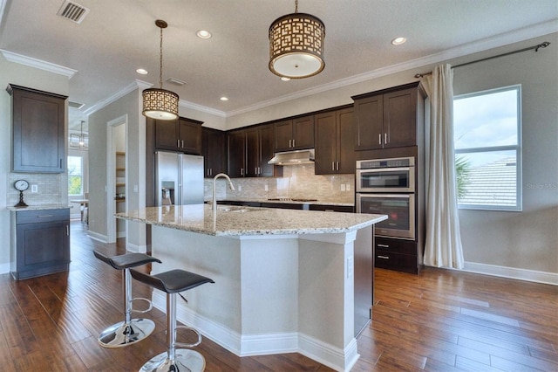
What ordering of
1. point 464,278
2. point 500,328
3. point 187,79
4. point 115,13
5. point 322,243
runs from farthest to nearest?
1. point 187,79
2. point 464,278
3. point 115,13
4. point 500,328
5. point 322,243

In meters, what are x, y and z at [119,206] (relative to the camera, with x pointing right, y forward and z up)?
(-3.59, 5.94, -0.46)

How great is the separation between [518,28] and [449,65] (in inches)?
28.6

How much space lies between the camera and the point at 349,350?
68.4 inches

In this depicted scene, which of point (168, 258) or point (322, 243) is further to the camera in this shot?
point (168, 258)

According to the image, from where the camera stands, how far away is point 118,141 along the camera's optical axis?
6.34 metres

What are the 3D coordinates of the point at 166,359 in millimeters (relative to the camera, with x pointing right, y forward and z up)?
(-742, 1729, -1138)

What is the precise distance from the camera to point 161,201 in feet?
15.3

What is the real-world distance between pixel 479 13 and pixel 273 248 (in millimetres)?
3287

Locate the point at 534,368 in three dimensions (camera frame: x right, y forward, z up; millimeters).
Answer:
(1655, 1701, -1176)

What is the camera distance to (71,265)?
399cm

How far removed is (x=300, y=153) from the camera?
4.80 meters

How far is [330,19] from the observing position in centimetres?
289

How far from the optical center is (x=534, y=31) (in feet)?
10.2

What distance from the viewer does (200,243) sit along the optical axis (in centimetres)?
216

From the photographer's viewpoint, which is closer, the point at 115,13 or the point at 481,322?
the point at 481,322

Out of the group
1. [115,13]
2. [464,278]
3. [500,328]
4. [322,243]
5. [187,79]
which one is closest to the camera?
[322,243]

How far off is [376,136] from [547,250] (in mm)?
2374

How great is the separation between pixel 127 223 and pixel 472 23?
5990 mm

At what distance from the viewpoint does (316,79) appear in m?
4.53

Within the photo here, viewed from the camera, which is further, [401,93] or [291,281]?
[401,93]

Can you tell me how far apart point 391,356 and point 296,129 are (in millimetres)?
3868

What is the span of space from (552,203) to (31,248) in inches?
255
